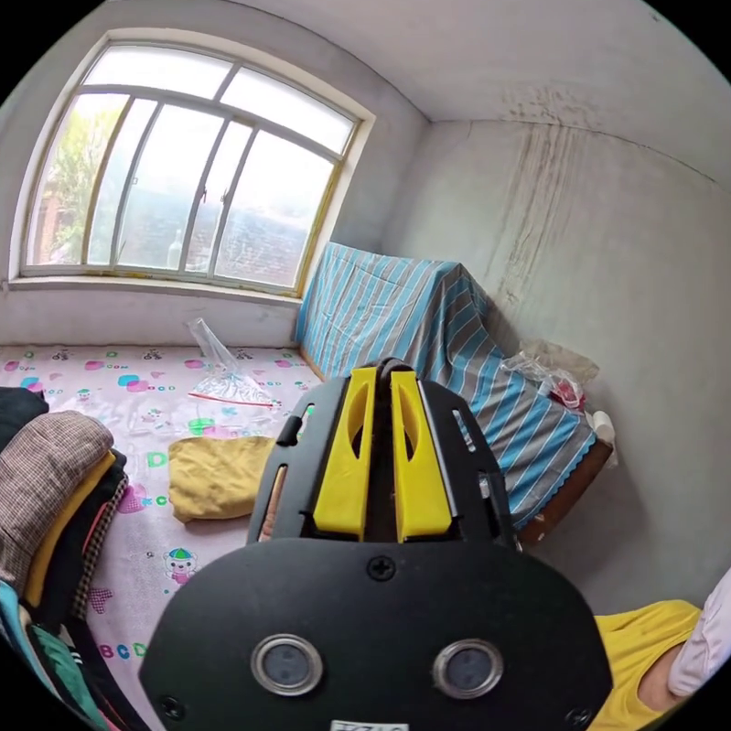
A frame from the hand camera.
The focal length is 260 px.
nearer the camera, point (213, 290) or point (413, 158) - point (213, 290)
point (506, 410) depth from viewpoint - 125 centimetres
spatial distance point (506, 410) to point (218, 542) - 146 centimetres
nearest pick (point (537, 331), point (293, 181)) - point (537, 331)
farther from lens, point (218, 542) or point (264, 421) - point (264, 421)
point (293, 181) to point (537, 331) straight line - 238 centimetres
